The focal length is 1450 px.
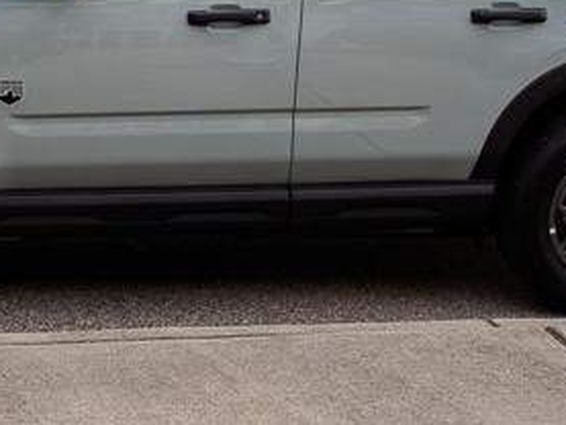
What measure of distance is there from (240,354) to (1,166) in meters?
1.11

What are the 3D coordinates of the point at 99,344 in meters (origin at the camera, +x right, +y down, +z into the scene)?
(-0.61, 0.44, 4.85)

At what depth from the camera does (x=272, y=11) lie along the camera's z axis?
17.1 ft

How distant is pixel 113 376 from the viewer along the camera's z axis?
14.9ft

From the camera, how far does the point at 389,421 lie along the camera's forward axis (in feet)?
14.0

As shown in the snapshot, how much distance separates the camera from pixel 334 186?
17.8 feet

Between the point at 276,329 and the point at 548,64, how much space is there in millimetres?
1428

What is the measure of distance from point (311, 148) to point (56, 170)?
94 centimetres

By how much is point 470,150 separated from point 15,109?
170 cm

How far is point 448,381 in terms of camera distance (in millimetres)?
4616

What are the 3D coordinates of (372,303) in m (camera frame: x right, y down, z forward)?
(0.35, 0.36, 5.83)

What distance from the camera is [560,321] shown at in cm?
542

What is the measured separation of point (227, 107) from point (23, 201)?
809mm

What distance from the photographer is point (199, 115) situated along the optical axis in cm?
521

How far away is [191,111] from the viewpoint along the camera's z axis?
5.20 m

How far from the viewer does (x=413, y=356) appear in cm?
482

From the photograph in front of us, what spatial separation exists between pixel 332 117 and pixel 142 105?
71 centimetres

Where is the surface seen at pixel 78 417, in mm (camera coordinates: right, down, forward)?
(-587, 589, 4187)
